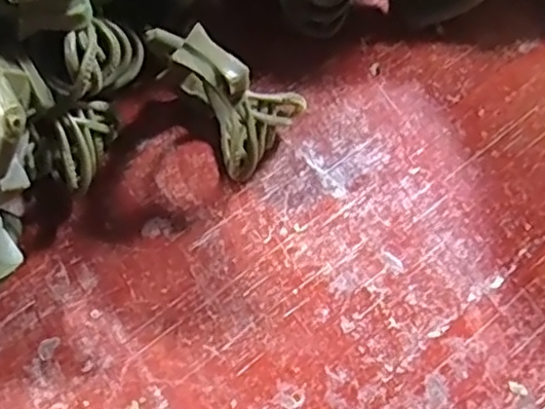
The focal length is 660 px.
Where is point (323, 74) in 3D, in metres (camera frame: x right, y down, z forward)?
(0.015, -0.039, 0.200)

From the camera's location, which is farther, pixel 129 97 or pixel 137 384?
pixel 129 97

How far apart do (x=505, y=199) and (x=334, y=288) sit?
0.174ft

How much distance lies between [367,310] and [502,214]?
0.05m

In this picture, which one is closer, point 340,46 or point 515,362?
point 515,362

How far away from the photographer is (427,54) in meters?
0.20

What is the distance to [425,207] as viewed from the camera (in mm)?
182

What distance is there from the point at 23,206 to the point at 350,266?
94mm

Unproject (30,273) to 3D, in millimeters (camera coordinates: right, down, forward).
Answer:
(-66, 19, 178)

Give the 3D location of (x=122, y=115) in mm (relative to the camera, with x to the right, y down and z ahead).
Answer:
(-44, -26, 195)

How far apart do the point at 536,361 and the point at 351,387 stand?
4.6 cm

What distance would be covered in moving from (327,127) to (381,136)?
0.051 ft

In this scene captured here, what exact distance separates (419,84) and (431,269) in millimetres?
57

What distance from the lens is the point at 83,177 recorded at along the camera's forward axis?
0.566 ft

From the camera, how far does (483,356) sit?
0.17 meters

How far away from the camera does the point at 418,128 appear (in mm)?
191

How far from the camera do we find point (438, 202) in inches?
7.18

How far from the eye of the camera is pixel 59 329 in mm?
172

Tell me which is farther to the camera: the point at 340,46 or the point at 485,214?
the point at 340,46

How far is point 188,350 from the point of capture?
6.64 inches

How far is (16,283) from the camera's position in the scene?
17.7 centimetres
